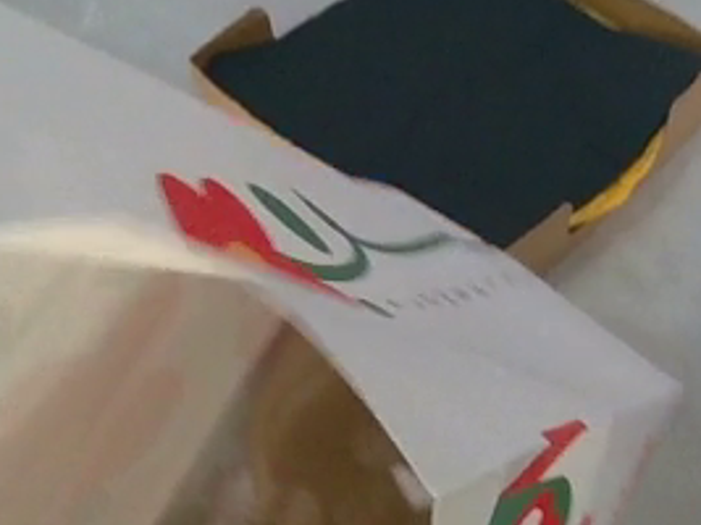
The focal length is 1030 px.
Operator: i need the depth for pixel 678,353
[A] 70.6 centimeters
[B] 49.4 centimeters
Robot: [B]
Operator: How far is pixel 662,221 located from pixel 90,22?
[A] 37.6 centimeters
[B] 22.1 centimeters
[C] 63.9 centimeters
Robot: [A]
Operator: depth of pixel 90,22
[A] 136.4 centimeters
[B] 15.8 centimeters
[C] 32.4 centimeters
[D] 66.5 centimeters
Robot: [D]
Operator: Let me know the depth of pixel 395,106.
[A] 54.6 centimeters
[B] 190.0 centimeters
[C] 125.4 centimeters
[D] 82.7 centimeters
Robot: [A]
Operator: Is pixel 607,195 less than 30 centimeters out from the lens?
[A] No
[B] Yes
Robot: [A]
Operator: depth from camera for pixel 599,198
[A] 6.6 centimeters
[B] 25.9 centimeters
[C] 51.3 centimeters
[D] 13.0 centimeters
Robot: [C]
